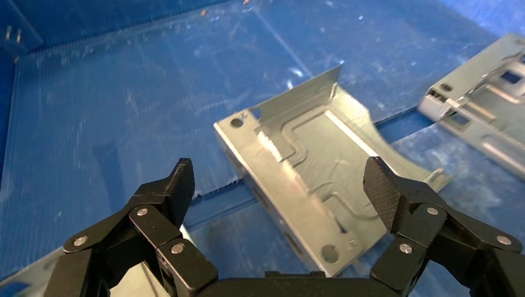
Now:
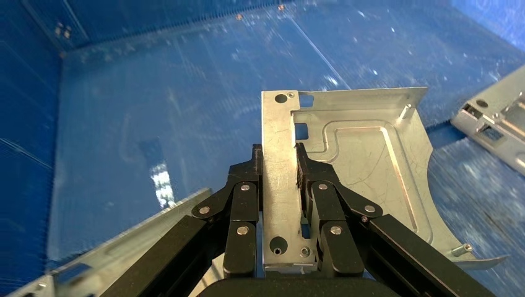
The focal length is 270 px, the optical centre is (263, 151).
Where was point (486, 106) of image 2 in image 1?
[451, 89]
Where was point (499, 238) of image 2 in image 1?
hidden
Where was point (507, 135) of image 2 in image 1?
[471, 119]
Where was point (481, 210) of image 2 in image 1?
[448, 198]
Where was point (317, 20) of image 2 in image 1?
[284, 12]
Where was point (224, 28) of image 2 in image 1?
[187, 25]
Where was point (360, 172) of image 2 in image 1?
[322, 165]
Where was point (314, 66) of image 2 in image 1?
[279, 58]
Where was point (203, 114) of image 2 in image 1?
[162, 114]
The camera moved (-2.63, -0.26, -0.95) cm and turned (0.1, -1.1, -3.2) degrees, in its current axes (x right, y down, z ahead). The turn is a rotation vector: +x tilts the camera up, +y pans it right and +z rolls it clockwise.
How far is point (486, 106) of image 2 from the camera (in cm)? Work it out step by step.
Match in image 1: (451, 89)
Lens distortion: small
Corrected for the turn = (451, 89) rotated by (-0.1, 1.1, 3.2) degrees = (462, 100)
Disparity in x = 462 - 486 = -24 px
Pixels from centre = 462 - 263 = 199 px
Depth = (focal length · move right - pixels from centre · move ahead) / disparity = (270 · (-2.63) - 199 · (-0.95)) / (-24) = (-710.1 - (-189.05)) / (-24) = -521.05 / (-24) = 21.7 cm
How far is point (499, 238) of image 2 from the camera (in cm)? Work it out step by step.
Match in image 1: hidden, so can't triangulate
Estimated depth ≈ 17.3 cm
